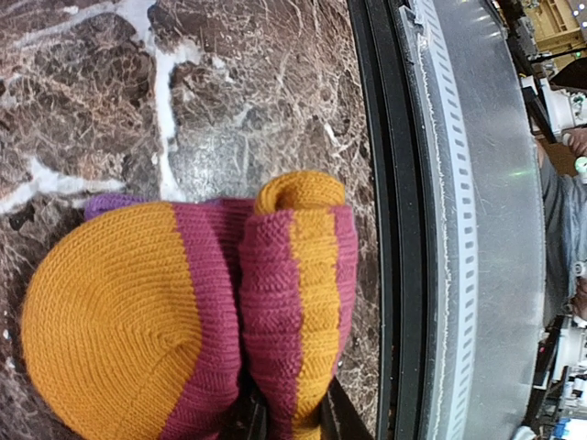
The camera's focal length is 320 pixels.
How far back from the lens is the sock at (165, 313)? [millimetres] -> ~72 mm
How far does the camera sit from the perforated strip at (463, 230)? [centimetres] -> ~20 cm
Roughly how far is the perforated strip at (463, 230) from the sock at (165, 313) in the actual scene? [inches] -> ~8 in
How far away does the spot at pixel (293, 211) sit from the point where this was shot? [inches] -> ~3 in
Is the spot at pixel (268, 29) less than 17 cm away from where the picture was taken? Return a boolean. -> true
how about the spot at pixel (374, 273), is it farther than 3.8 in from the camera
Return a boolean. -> true
